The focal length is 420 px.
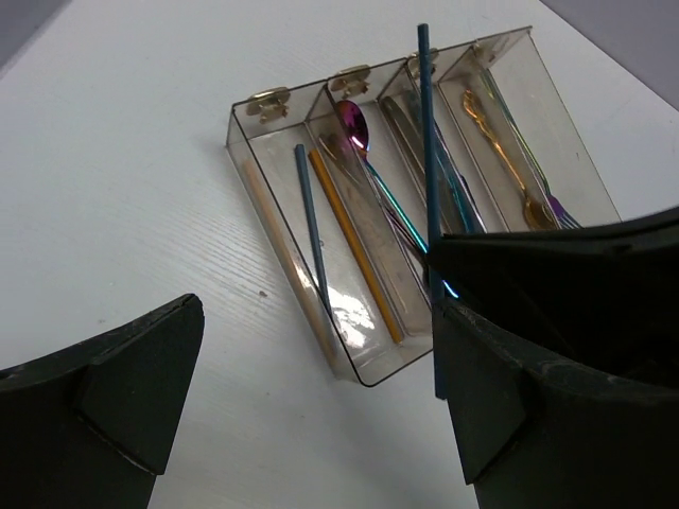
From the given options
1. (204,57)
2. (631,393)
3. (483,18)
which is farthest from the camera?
(483,18)

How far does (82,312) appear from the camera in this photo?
301 mm

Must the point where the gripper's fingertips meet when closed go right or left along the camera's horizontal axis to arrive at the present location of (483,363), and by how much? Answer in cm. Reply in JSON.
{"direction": "right", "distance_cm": 4.2}

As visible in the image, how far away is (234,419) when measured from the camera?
1.051 feet

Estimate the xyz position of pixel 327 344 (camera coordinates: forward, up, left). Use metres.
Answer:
(0.347, -0.071, 0.003)

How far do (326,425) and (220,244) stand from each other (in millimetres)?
172

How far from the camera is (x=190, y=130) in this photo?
35.0cm

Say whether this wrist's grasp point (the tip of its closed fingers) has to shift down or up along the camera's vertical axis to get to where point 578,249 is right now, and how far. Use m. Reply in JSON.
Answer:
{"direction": "up", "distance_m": 0.020}

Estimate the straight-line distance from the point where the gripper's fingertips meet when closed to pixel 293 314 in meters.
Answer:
0.203

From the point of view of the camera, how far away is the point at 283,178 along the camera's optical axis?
0.367m

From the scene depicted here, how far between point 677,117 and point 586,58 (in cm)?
16.5

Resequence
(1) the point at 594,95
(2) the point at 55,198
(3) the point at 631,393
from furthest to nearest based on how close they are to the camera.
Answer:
(1) the point at 594,95
(2) the point at 55,198
(3) the point at 631,393

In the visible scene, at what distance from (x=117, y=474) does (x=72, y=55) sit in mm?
357

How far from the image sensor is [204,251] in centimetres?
33.6

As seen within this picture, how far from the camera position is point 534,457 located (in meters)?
0.075

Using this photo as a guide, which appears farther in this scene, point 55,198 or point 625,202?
point 625,202

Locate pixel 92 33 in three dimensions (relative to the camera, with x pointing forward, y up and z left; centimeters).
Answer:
(33.9, 18.5, 19.6)

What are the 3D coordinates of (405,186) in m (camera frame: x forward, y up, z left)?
(0.406, 0.071, -0.072)

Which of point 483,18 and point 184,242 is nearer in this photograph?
point 184,242

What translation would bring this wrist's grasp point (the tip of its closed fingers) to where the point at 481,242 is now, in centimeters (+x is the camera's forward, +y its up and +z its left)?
(2.9, 2.4, -6.9)

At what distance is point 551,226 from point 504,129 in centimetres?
11.8

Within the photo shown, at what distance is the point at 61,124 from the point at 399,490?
1.322 ft

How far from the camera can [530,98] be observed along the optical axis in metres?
0.436

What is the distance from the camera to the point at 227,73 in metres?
0.369

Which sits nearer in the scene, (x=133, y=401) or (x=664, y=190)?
(x=133, y=401)

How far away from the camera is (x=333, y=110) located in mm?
330

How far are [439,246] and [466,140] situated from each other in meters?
0.290
